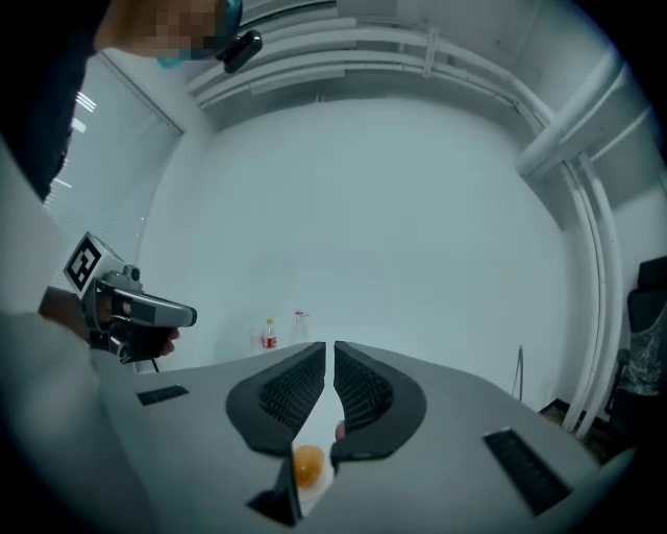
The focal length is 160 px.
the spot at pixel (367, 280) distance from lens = 75.2 cm
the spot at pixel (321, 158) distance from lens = 90.6 cm
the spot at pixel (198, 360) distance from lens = 73.2 cm
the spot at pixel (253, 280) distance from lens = 80.8 cm
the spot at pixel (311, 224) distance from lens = 83.0 cm
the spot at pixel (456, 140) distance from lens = 83.5 cm
